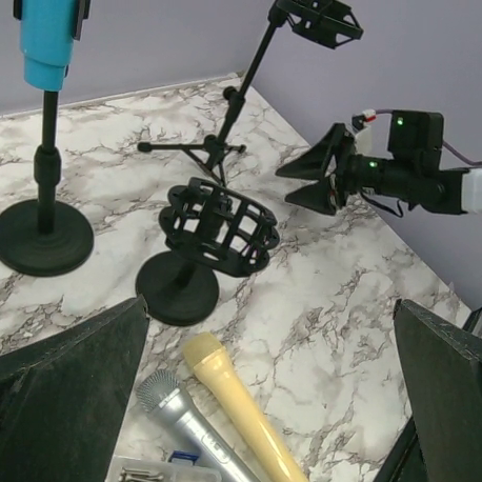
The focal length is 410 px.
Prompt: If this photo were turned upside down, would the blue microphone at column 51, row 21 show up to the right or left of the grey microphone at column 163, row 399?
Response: right

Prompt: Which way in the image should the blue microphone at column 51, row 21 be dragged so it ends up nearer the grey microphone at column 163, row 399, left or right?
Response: right

